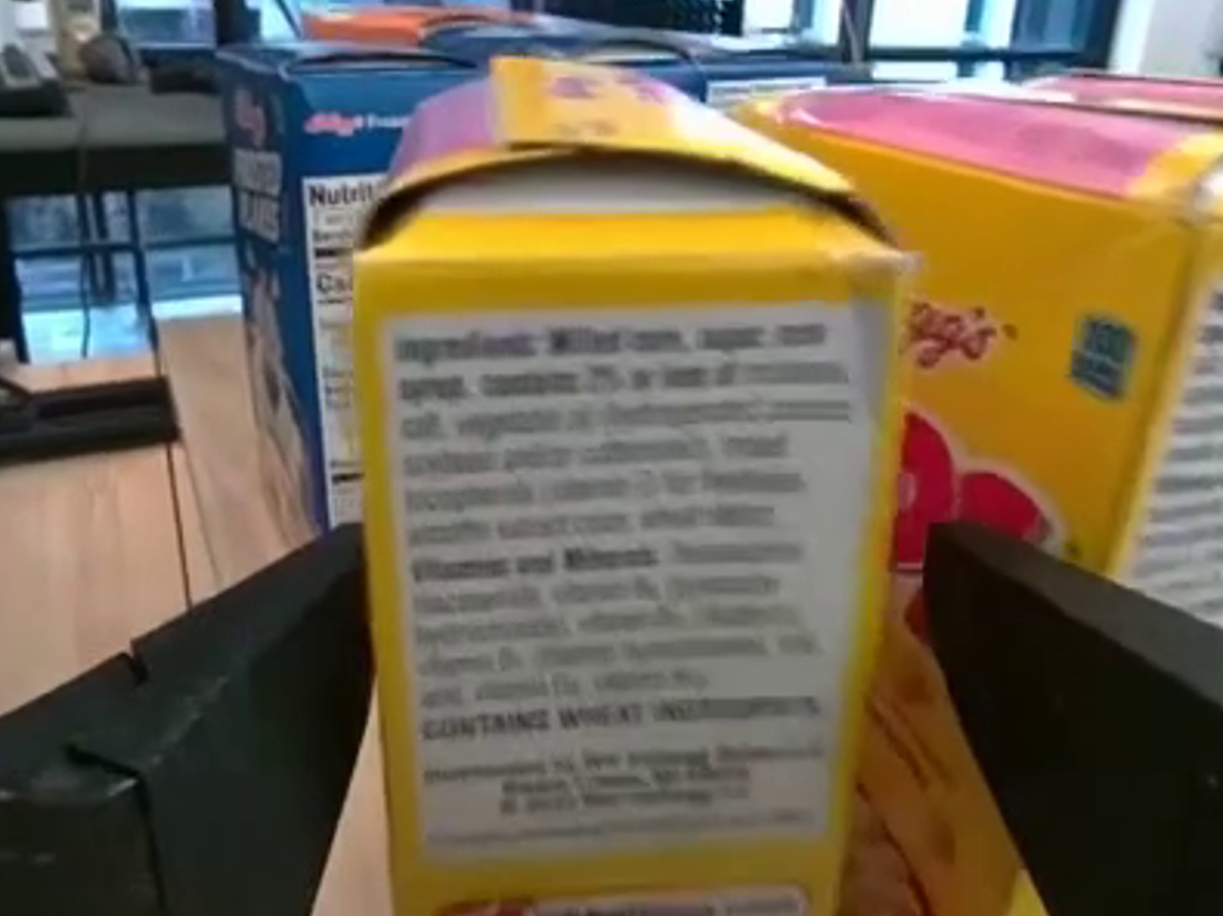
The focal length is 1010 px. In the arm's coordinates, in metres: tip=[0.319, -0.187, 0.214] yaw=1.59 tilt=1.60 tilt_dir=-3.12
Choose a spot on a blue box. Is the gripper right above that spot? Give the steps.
Blue box: at (320, 97)
Where the gripper would land: (667, 558)
Gap right in the picture ≈ -0.061 m
Gap up in the picture ≈ 0.101 m
Picture right, in the arm's axes = (cos(yaw), sin(yaw)) = (cos(1.59), sin(1.59)) = (-0.019, 1.000)
Picture up, in the arm's axes = (-sin(yaw), cos(yaw)) = (-1.000, -0.019)
Move = gap right × picture right + gap up × picture up = -0.061 × (-0.019, 1.000) + 0.101 × (-1.000, -0.019) = (-0.100, -0.063) m
New position = tip + move = (0.319, -0.187) + (-0.100, -0.063) = (0.219, -0.250) m
Length of the move = √((-0.100)² + (-0.063)²) = 0.118 m
Lined up (within 0.02 m)? 0.118 ≥ 0.02, so no
